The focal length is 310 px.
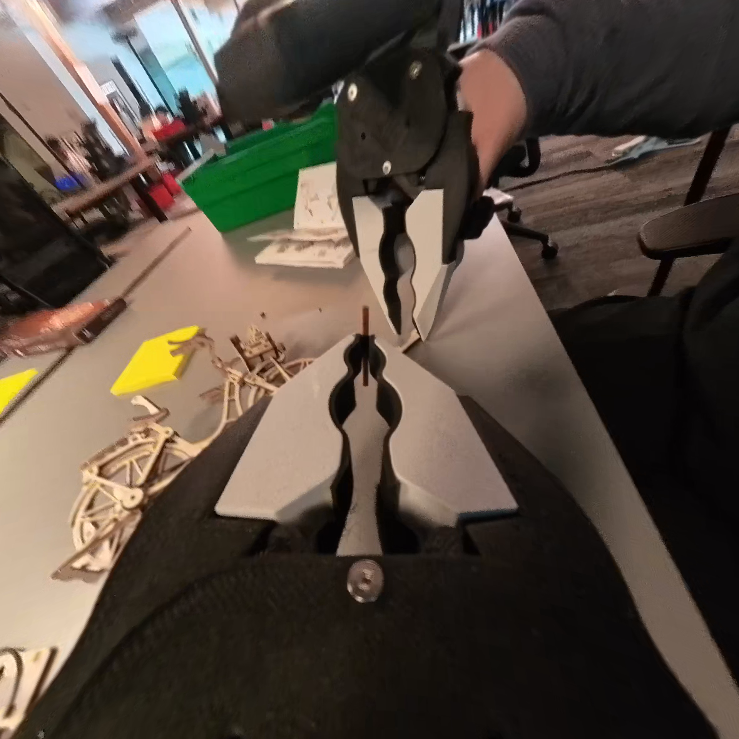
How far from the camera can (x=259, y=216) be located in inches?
22.99

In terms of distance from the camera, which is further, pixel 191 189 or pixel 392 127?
pixel 191 189

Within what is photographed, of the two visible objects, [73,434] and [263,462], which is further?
[73,434]

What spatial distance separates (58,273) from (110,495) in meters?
2.278

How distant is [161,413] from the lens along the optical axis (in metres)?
0.218

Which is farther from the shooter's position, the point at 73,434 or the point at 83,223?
the point at 83,223

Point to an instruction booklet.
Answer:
[311, 239]

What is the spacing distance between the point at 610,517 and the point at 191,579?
0.529ft

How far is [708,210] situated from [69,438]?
721 millimetres

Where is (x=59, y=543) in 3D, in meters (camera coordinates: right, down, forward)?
(-0.219, 0.123, 0.219)

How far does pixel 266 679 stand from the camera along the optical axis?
4.1cm

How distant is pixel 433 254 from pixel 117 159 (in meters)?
3.861

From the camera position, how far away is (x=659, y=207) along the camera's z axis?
4.339ft

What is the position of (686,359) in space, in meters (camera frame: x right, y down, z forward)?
(0.255, -0.008, 0.249)

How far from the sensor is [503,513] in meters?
0.064

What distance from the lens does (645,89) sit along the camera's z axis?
7.69 inches

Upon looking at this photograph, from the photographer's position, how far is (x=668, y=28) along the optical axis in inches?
7.06

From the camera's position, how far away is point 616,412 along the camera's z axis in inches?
10.52

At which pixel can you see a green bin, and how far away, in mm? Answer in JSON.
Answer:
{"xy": [259, 180], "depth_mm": 533}
